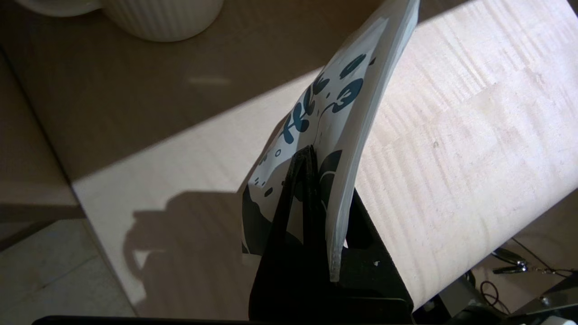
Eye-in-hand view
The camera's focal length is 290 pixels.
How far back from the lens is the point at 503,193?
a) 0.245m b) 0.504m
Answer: a
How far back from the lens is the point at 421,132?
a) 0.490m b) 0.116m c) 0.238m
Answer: c
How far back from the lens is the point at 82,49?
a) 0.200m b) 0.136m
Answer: a
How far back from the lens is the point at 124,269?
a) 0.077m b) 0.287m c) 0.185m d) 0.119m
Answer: c
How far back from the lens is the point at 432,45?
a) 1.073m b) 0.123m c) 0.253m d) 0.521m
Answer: c
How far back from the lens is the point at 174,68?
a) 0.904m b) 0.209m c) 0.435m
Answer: b
